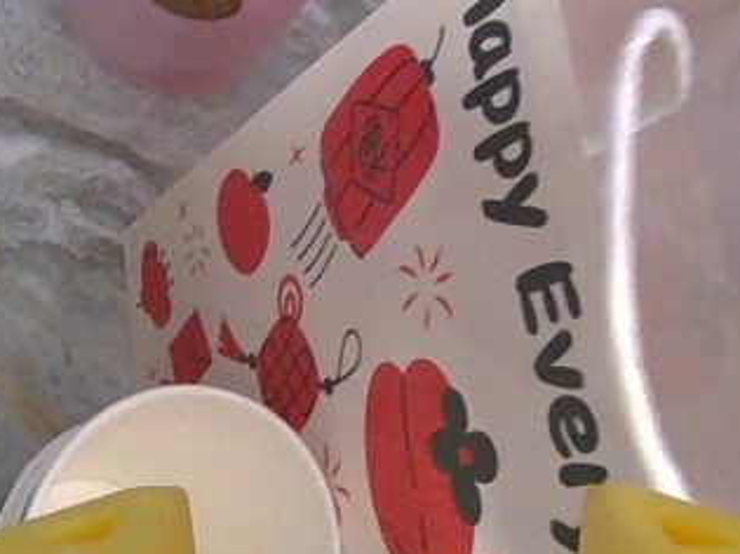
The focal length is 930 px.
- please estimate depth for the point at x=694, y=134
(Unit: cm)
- approx. 27.7 centimeters
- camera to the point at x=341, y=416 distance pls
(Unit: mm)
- approx. 271 millimeters
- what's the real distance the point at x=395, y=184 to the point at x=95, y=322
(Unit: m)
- approx. 0.203 meters
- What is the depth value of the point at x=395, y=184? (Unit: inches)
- approx. 9.5 inches
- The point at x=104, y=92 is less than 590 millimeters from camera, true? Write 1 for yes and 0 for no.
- 1
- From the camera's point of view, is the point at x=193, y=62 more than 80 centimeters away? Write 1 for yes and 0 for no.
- 0
